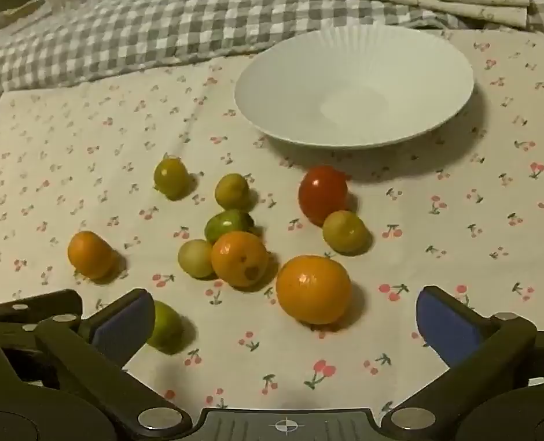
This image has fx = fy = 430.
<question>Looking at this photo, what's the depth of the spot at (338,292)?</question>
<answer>I'd say 22.7 cm.</answer>
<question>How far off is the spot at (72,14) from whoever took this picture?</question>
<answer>Maybe 62.7 cm.</answer>
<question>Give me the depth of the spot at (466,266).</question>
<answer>24.6 cm or so.</answer>
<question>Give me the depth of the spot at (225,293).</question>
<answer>27.2 cm from the camera.</answer>
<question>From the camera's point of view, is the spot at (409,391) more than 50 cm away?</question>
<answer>no</answer>
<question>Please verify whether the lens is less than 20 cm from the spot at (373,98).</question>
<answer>no</answer>
